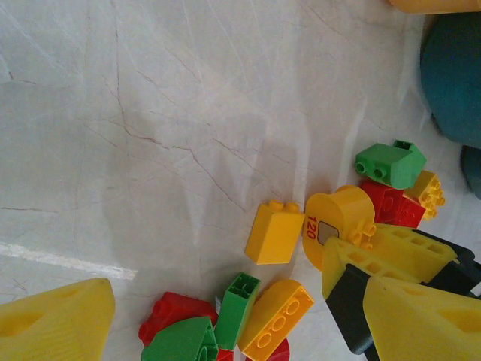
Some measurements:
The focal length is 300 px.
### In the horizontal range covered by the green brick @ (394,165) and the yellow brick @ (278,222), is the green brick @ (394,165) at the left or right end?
right

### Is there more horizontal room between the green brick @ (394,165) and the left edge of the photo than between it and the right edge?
yes

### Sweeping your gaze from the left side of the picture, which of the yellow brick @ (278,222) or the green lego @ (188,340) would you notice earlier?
the green lego

